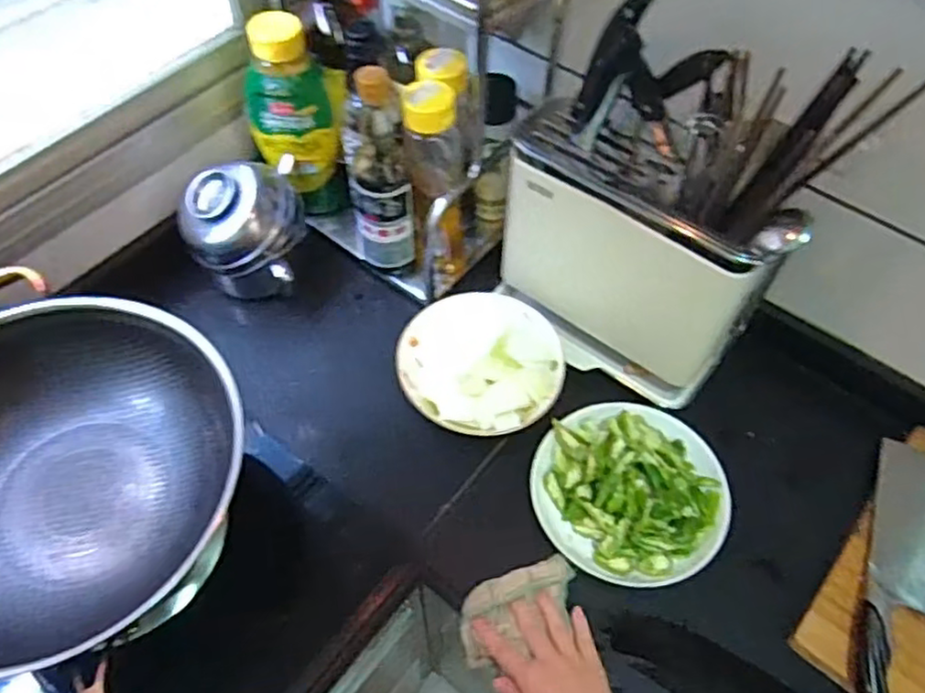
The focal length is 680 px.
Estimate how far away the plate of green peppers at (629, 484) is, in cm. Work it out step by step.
Opposite edges: (530, 496), (730, 496)
Actual size: about 20.5 cm
Size in pixels = 730 - 530 = 200 px
Distance = focal length * actual size / size in pixels = 680 * 20.5 / 200 = 69.7 cm
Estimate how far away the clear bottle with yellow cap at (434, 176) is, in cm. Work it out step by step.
Opposite edges: (421, 80), (448, 291)
Actual size: about 24.1 cm
Size in pixels = sqrt((448 - 421)^2 + (291 - 80)^2) = 213 px
Distance = focal length * actual size / size in pixels = 680 * 24.1 / 213 = 76.9 cm
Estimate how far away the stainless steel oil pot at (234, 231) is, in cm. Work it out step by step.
Opposite edges: (242, 160), (242, 301)
Actual size: about 17.0 cm
Size in pixels = 301 - 160 = 141 px
Distance = focal length * actual size / size in pixels = 680 * 17.0 / 141 = 82.0 cm
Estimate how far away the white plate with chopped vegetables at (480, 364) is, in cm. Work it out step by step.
Opposite edges: (395, 364), (565, 364)
Actual size: about 18.8 cm
Size in pixels = 565 - 395 = 170 px
Distance = focal length * actual size / size in pixels = 680 * 18.8 / 170 = 75.2 cm
